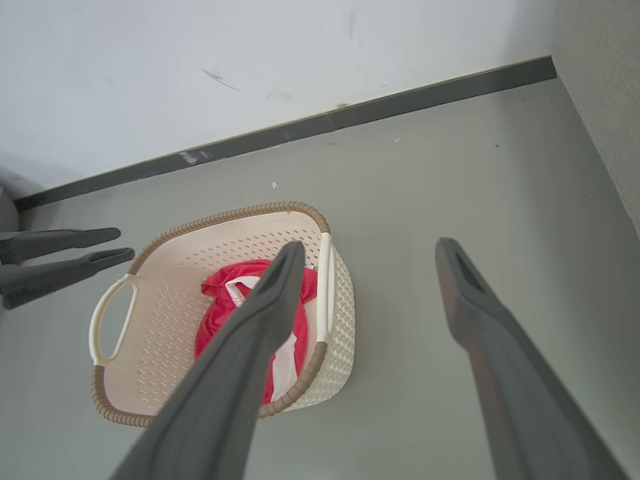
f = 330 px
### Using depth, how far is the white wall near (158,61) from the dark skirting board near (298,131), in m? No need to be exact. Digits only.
0.26

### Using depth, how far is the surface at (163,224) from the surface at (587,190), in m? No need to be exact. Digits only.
0.76

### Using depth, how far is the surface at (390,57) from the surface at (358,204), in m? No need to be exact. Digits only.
0.24

